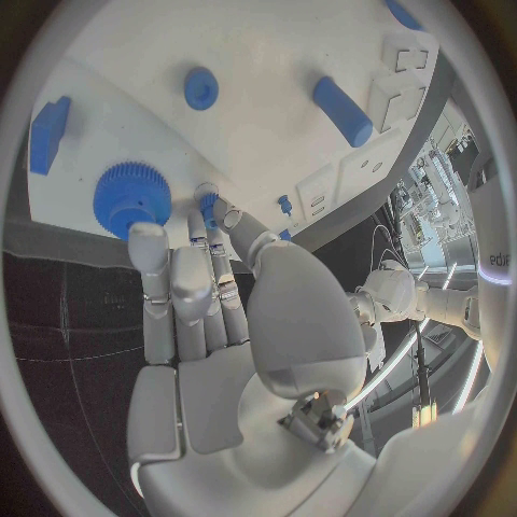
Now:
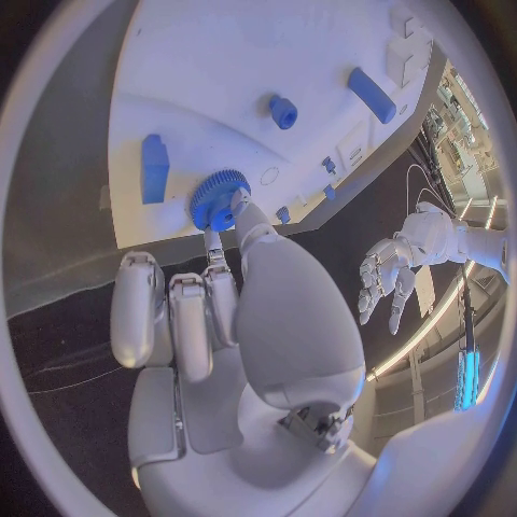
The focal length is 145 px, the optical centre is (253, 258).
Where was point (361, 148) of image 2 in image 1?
[325, 197]
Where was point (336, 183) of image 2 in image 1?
[293, 230]
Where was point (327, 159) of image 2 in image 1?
[284, 198]
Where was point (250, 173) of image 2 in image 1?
[177, 181]
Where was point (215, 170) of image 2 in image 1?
[128, 161]
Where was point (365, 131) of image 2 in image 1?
[333, 179]
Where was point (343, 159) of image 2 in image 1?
[303, 204]
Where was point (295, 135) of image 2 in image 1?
[236, 143]
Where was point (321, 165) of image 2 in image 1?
[276, 203]
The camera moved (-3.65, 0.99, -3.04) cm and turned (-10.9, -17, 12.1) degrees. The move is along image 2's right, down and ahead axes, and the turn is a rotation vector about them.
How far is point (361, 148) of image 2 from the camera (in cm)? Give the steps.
Same point in image 1: (325, 197)
Lens distortion: too large to triangulate
Depth by eye ≈ 17.3 cm
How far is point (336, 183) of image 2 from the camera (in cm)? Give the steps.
Same point in image 1: (293, 230)
Lens distortion: too large to triangulate
Depth by eye ≈ 28.5 cm
